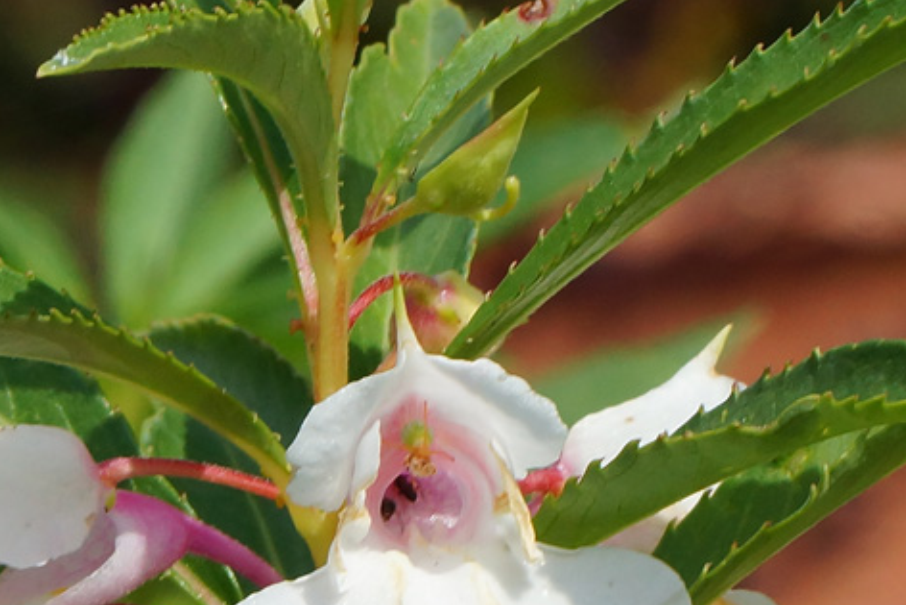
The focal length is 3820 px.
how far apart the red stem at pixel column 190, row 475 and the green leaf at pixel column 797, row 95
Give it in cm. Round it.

6 centimetres.

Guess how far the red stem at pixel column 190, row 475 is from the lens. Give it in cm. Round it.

30 centimetres.

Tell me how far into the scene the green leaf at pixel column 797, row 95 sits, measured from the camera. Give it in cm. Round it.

28 centimetres.

